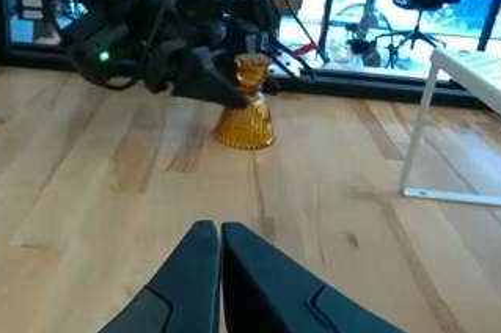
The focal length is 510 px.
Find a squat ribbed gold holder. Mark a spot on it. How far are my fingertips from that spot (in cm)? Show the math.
Where the fingertips would meet: pixel (231, 252), depth: about 10.9 cm
Squat ribbed gold holder: pixel (244, 131), depth: about 54.9 cm
Forward = object depth - fingertip depth = 54.9 - 10.9 = 44.0 cm
Right of the fingertips: about 5.7 cm
Down from the fingertips: about -5.5 cm
Straight-line distance = sqrt(forward^2 + right^2 + down^2) = sqrt(44.0^2 + 5.7^2 + (-5.5)^2) = 44.7 cm
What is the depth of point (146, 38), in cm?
54.7
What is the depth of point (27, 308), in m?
0.315
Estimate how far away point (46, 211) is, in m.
0.415
